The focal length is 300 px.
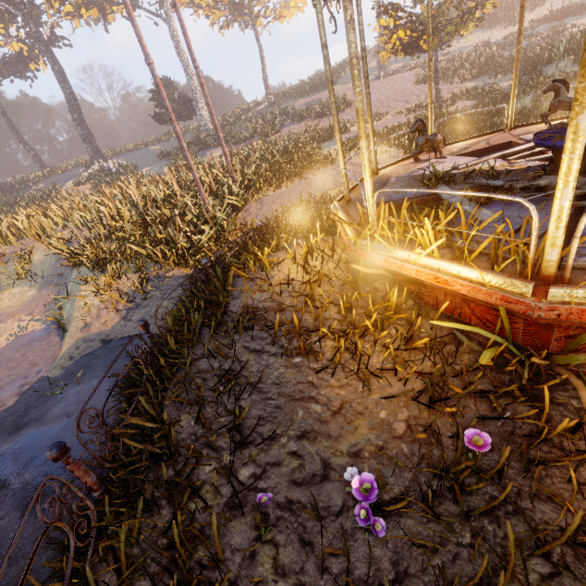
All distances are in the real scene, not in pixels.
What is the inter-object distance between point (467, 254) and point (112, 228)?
35.1 feet

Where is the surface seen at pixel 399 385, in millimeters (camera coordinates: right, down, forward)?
(1133, 984, 3138)

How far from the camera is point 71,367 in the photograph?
6.53 m

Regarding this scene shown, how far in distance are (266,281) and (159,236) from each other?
18.5ft

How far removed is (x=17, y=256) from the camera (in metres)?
11.6

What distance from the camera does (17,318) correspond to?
9291 millimetres

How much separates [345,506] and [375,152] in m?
6.63

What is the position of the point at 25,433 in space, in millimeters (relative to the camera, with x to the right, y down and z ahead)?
(-4599, 2403, 5097)

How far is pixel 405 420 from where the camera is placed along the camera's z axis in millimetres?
2800

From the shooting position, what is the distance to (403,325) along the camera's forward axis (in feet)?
12.0

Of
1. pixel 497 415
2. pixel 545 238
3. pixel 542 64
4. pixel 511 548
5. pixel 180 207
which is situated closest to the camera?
pixel 511 548

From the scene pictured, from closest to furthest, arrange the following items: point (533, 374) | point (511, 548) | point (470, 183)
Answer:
1. point (511, 548)
2. point (533, 374)
3. point (470, 183)

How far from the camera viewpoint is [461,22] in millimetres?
13633

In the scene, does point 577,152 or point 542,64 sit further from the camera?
point 542,64

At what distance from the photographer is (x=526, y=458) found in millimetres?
2154

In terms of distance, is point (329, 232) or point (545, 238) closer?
point (545, 238)

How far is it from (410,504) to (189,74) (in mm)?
40234

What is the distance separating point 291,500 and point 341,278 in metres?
2.84

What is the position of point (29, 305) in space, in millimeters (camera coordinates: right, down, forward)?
(-8924, 415, 10026)

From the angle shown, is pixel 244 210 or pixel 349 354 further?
pixel 244 210

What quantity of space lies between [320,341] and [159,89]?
8.28m

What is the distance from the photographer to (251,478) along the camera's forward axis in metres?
2.64

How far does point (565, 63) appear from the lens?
15489 millimetres
